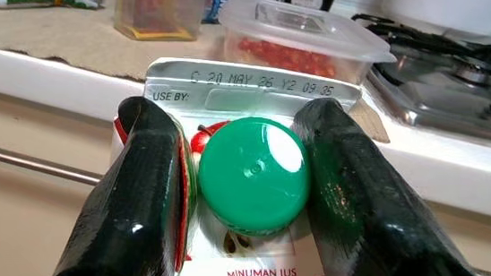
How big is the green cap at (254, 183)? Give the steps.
Real size ≈ 2.7 cm
Endpoints: (243, 118), (263, 234)
Size in the image = √((263 − 243)² + (234 − 118)²) = 118 px
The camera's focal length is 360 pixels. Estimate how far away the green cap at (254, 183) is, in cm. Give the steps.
Distance = focal length × real size / size in the image = 360 × 2.7 / 118 = 8.2 cm
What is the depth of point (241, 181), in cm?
8.0
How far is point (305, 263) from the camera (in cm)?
8.7
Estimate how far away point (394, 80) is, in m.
0.35
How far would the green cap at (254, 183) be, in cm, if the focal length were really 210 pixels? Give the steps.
Distance = focal length × real size / size in the image = 210 × 2.7 / 118 = 4.8 cm
